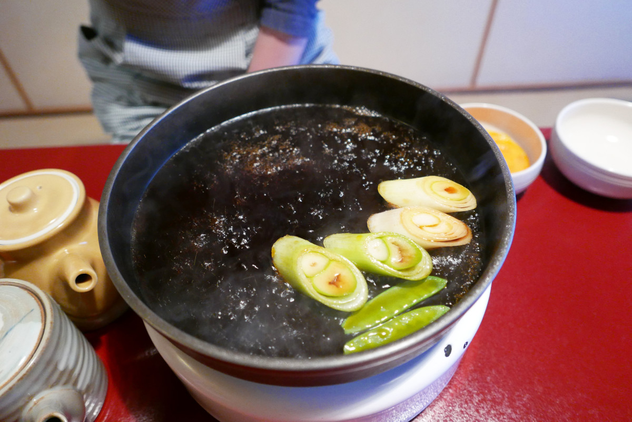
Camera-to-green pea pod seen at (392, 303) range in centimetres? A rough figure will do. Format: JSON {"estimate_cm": 26}
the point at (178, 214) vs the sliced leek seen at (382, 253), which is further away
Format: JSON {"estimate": "point at (178, 214)"}
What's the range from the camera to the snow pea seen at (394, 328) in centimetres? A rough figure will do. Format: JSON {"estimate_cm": 25}
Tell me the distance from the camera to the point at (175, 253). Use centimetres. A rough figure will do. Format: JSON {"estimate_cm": 29}
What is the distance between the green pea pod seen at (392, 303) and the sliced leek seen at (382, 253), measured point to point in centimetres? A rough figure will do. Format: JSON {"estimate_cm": 3}
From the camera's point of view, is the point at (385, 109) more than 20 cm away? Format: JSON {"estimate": true}
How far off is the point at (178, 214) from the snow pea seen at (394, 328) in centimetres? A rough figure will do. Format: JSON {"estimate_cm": 16}
